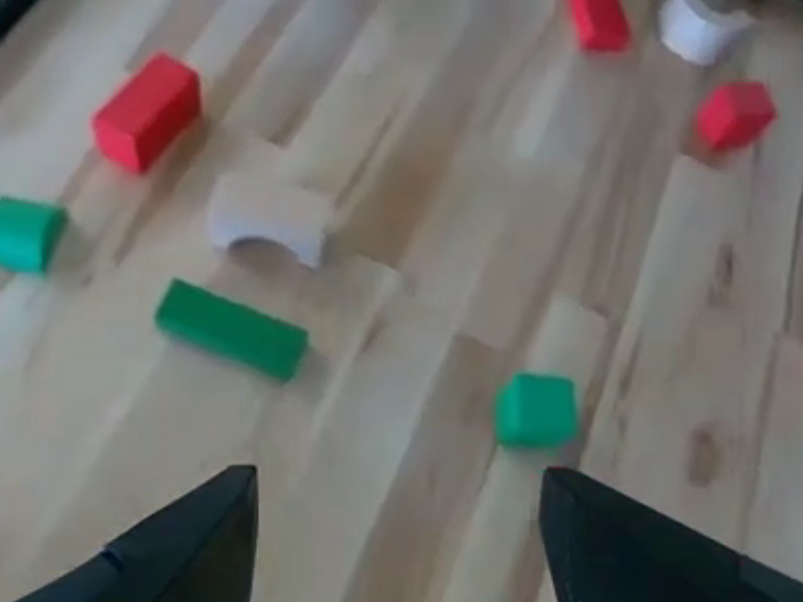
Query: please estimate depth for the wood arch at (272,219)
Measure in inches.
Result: The camera is 14.0 inches from the wood arch at (272,219).
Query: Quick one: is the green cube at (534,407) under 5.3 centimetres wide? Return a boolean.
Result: True
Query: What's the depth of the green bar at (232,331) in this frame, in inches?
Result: Close to 13.7 inches.
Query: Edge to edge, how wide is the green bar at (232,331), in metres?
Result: Close to 0.030 metres.
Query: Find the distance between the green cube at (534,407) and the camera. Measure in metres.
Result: 0.338 metres or so.
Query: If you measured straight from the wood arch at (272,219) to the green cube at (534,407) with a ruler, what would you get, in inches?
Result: Somewhere around 6.5 inches.
